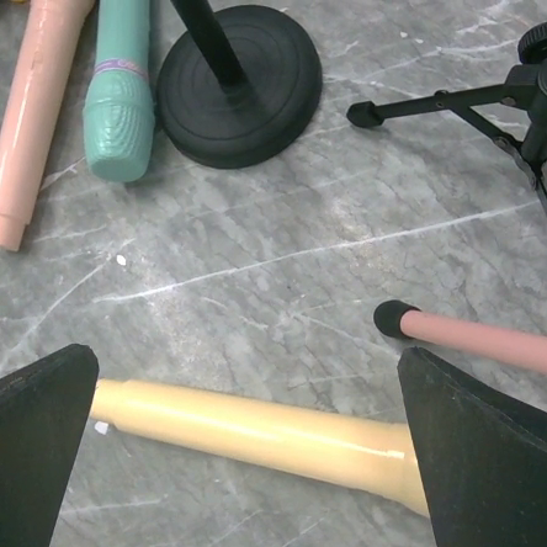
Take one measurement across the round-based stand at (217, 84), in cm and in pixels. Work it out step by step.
Actual size: about 10.8 cm
Edge pixels: (158, 79), (319, 94)
Size in the image = sqrt((319 - 158)^2 + (94 - 79)^2) = 162 px
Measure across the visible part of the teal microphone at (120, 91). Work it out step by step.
Actual size: about 3.8 cm
Edge pixels: (88, 91), (150, 91)
Size in the image = 150 - 88 = 62 px
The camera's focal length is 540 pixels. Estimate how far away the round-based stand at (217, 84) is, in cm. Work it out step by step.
Depth = focal length * actual size / size in the image = 540 * 10.8 / 162 = 36.0 cm
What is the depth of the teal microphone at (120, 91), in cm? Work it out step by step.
Depth = focal length * actual size / size in the image = 540 * 3.8 / 62 = 33.1 cm
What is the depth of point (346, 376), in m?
0.297
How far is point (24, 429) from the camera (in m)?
0.108
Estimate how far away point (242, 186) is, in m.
0.338
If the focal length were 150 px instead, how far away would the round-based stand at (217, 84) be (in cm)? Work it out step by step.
Depth = focal length * actual size / size in the image = 150 * 10.8 / 162 = 10.0 cm
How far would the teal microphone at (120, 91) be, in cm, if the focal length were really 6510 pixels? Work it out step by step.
Depth = focal length * actual size / size in the image = 6510 * 3.8 / 62 = 399.0 cm
